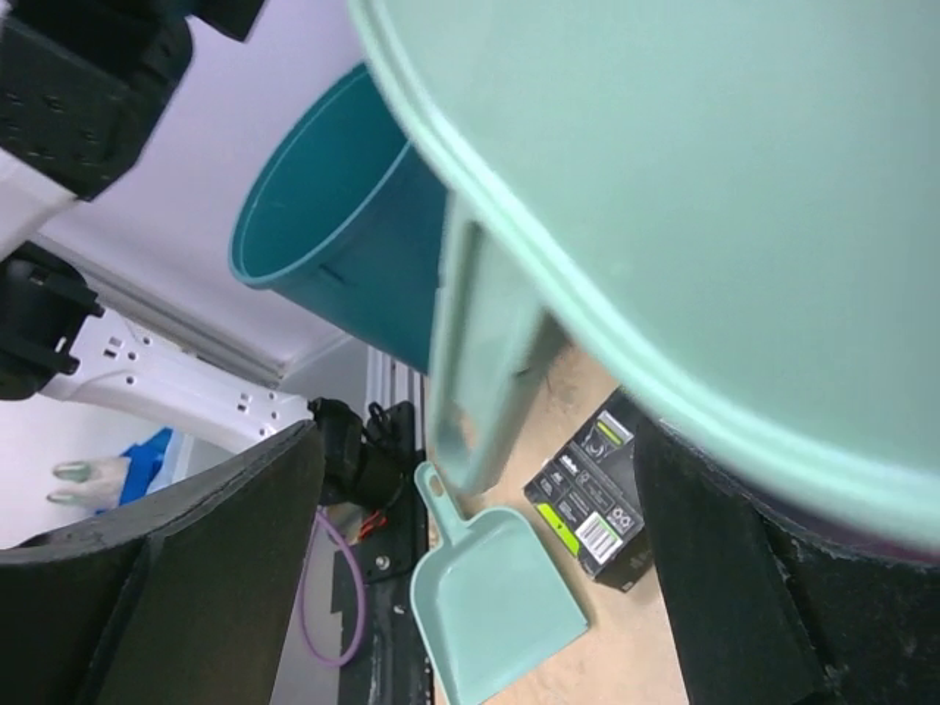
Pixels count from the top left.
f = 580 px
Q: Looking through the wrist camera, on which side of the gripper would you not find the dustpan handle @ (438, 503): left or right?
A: right
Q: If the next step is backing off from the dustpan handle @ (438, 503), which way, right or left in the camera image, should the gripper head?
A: right
